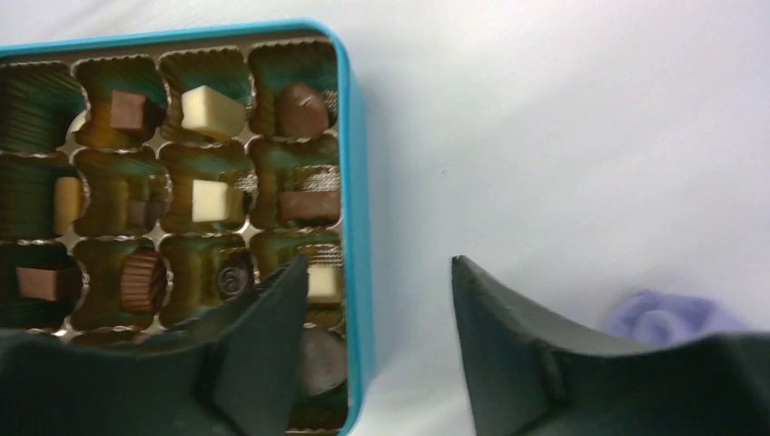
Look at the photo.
**Question:** Taking min over x of the image's centre point and the white block seen at (212, 113), which would be picked, the object or the centre?
**Answer:** the object

**Question:** In a left-right mirrored copy of this photo, which side shows the white block seen at (212, 113), right or left?
**Answer:** right

